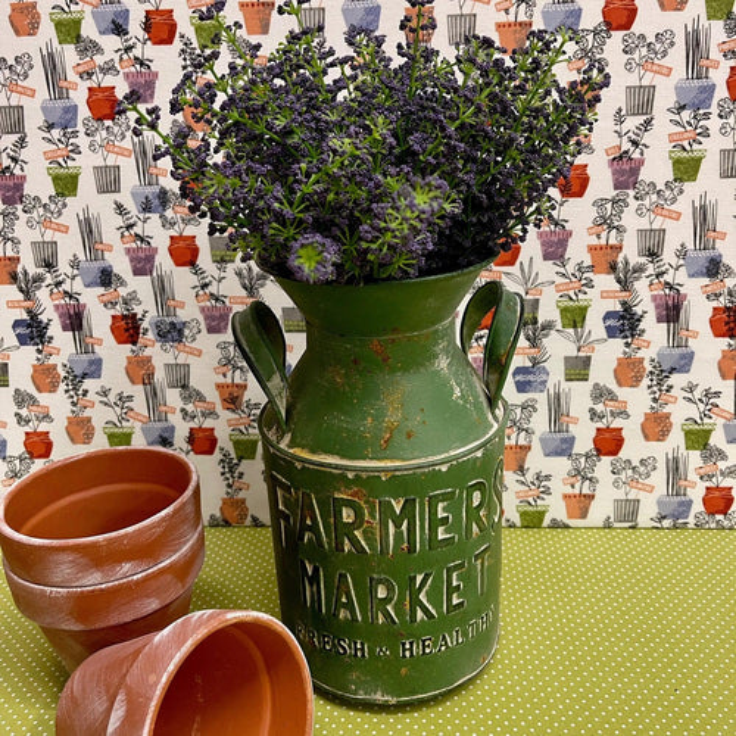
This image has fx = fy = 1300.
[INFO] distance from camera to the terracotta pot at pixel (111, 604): 67.4 cm
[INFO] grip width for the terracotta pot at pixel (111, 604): 8.6 cm
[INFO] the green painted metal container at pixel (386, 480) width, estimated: 12.2 cm
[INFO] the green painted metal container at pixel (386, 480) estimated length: 21.9 cm
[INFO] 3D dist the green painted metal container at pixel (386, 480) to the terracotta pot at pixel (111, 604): 15.8 cm
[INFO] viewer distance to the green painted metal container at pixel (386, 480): 65.8 cm
